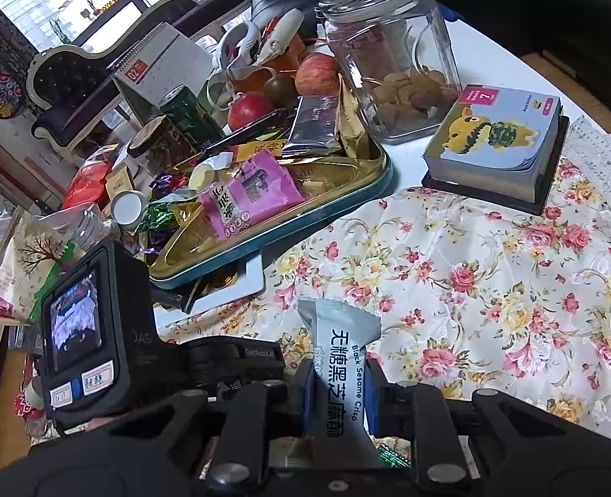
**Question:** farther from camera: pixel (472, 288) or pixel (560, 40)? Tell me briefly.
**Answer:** The more distant is pixel (560, 40).

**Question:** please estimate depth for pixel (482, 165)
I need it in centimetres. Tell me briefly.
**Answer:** About 29.6 centimetres.

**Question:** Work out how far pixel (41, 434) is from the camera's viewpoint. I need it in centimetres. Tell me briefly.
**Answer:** Maybe 42.1 centimetres.

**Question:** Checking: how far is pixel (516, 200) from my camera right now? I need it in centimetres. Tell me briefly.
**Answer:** Pixel (516, 200) sits about 29.7 centimetres away.

